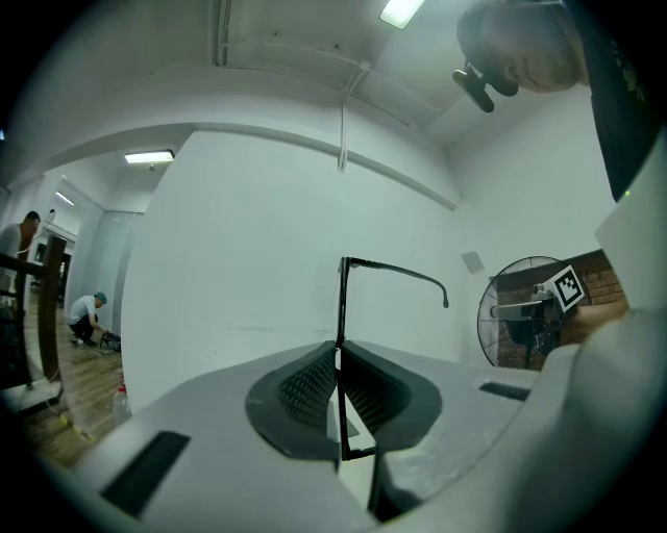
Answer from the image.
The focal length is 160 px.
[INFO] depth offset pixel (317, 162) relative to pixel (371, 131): -8.6 in
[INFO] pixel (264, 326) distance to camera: 23.7 in
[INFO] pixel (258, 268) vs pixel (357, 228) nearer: pixel (258, 268)
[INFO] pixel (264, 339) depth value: 23.2 in
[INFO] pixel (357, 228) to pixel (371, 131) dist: 39.0 in
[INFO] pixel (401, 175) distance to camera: 42.5 in
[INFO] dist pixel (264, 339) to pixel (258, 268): 12.1 in
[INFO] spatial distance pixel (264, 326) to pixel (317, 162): 37.8 in
